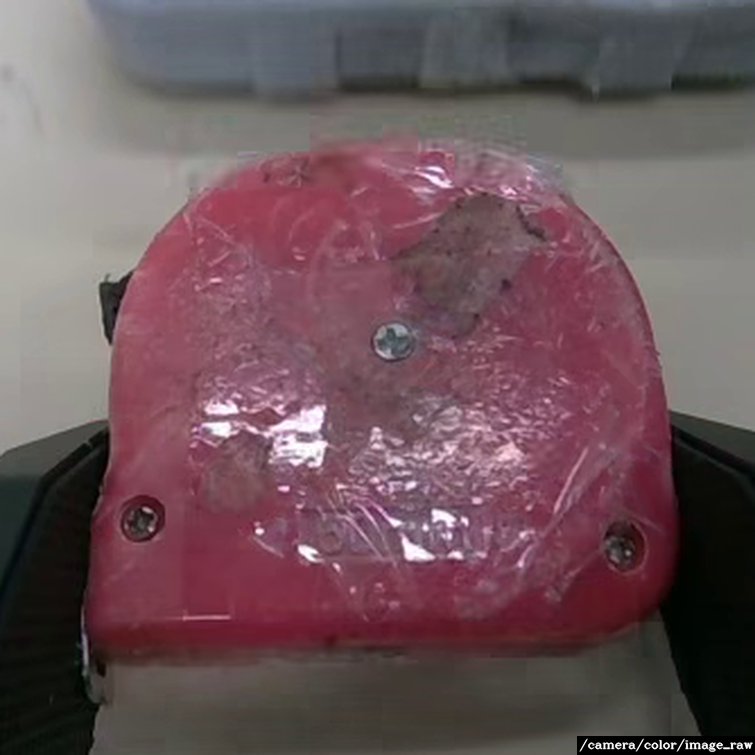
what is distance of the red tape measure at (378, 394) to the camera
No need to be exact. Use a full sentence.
The distance between the camera and the red tape measure at (378, 394) comes out to 9cm.

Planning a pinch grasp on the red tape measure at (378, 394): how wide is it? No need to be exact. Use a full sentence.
The true width of the red tape measure at (378, 394) is 6cm.

